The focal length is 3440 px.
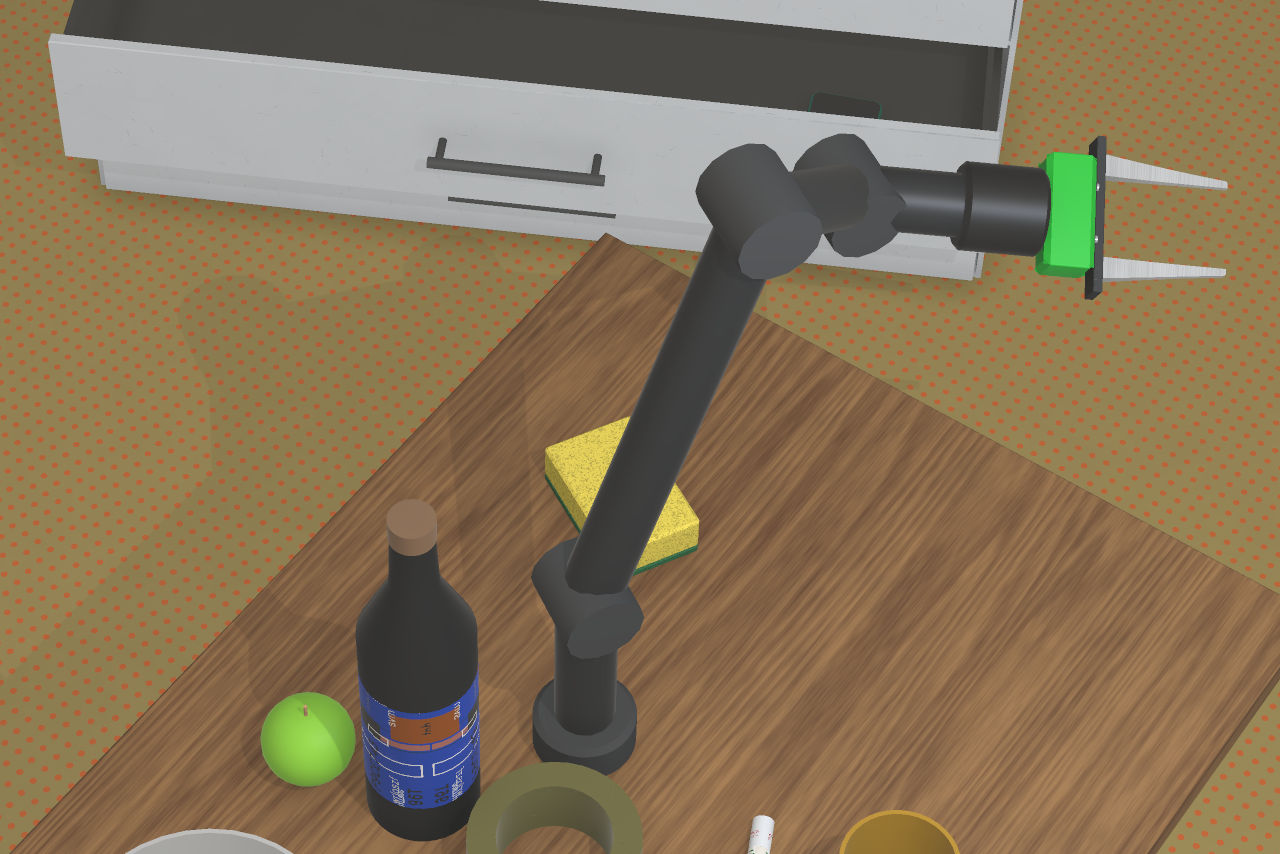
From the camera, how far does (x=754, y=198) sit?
6.393 ft

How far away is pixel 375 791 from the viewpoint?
2.249m

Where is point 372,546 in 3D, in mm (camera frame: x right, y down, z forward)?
(-188, 84, 2421)

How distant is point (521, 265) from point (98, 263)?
1.397 feet

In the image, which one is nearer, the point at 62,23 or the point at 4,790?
the point at 4,790

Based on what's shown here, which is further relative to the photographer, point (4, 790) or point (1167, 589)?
point (4, 790)

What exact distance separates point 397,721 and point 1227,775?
3.875 ft

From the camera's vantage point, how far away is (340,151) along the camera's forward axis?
3273 millimetres

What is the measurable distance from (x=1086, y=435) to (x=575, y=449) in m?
1.043

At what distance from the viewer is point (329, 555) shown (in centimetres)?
241.5

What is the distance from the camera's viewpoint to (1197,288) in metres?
3.484

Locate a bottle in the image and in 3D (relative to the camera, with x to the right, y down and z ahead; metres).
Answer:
(418, 688), at (-0.137, 0.162, 2.131)

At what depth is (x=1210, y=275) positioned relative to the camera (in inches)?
86.14

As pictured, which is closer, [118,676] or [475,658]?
[475,658]

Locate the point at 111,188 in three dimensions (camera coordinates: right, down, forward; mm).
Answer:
(-540, -244, 3521)

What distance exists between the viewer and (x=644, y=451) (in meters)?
2.082

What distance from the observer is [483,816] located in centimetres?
222.7

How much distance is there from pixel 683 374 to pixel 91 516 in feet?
4.434
